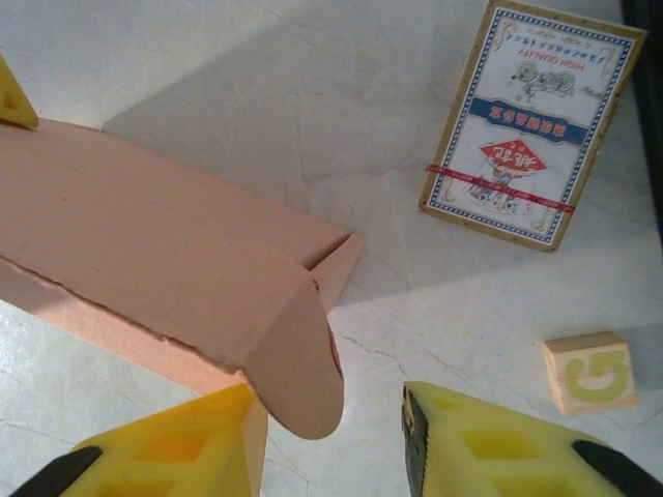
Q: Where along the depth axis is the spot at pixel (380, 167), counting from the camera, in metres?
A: 0.190 meters
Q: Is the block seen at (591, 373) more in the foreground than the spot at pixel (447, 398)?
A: nope
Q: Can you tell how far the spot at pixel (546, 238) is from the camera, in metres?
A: 0.163 meters
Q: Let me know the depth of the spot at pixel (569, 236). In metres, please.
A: 0.179 meters
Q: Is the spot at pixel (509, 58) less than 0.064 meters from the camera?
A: nope
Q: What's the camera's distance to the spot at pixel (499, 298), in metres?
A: 0.188 meters
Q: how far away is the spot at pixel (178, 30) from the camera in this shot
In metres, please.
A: 0.200 meters
